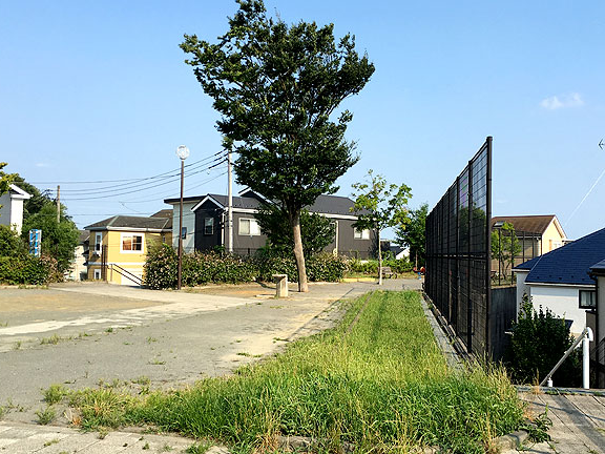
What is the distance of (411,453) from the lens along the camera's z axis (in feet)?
11.7

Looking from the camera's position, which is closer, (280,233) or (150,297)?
(150,297)

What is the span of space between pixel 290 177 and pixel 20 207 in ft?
55.6

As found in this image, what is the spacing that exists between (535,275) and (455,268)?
1734 cm

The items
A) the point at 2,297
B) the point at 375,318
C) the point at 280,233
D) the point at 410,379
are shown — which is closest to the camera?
the point at 410,379

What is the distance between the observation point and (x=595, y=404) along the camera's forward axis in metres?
4.86

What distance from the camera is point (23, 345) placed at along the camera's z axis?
8938mm

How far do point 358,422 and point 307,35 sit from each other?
1954 cm

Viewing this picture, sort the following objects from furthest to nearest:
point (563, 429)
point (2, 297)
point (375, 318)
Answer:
point (2, 297), point (375, 318), point (563, 429)

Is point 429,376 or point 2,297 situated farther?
point 2,297

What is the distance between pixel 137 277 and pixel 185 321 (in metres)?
28.2

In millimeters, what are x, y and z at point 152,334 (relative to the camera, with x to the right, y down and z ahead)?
(-2999, 2157, 10381)

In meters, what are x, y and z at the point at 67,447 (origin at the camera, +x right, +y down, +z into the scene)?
(-1.76, 1.65, 3.89)

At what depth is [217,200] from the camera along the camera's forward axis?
3587 centimetres

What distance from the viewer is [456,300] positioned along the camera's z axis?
9.58 meters

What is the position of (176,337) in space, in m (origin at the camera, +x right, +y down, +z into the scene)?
(-2.42, 2.14, 9.99)

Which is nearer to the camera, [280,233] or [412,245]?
[280,233]

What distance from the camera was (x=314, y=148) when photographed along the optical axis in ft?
68.9

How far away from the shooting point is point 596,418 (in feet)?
14.5

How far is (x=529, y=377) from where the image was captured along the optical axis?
1271 cm

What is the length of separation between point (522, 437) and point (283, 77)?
62.2 ft

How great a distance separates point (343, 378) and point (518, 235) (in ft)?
157

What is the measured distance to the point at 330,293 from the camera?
2208cm
